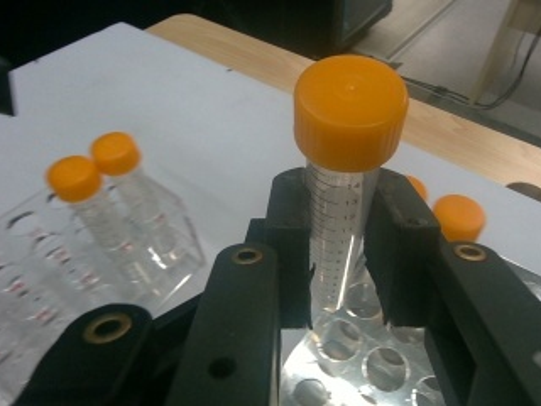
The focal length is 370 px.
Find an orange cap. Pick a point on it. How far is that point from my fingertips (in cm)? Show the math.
Where the fingertips would meet: at (339, 224), depth ≈ 11.2 cm
Orange cap: at (349, 92), depth ≈ 5.7 cm
Ahead = object depth − fingertip depth = 5.7 − 11.2 = -5.5 cm
Right of the fingertips ≈ -0.3 cm
Down from the fingertips ≈ -2.4 cm
Total distance = √(ahead² + right² + down²) = √((-5.5)² + (-0.3)² + (-2.4)²) = 6.0 cm
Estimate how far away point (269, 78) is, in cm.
46.1
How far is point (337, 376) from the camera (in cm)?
15.8
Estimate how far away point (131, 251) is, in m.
0.21
